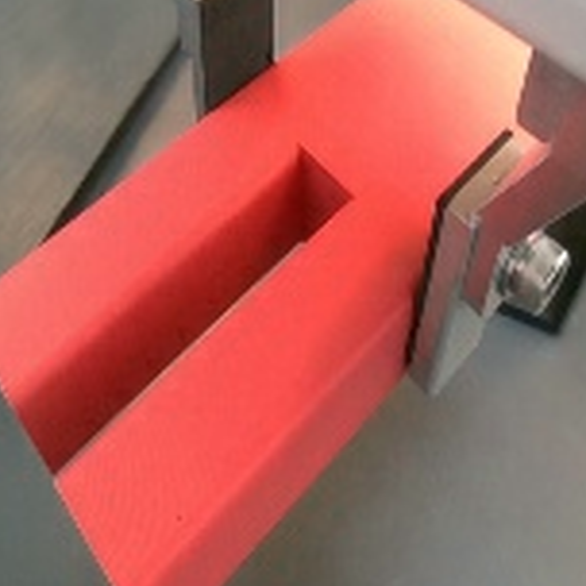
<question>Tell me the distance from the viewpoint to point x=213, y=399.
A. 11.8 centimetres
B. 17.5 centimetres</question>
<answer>A</answer>
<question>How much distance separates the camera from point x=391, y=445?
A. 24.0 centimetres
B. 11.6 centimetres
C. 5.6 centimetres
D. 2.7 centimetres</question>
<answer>A</answer>
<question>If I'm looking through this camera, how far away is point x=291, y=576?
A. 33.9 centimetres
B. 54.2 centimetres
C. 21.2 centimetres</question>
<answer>C</answer>
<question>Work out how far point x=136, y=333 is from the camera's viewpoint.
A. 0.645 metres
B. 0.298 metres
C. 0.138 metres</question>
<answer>C</answer>
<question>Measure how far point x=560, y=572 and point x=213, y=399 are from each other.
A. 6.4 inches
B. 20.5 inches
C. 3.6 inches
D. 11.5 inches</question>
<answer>A</answer>
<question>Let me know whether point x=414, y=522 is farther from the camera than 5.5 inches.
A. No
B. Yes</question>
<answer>B</answer>
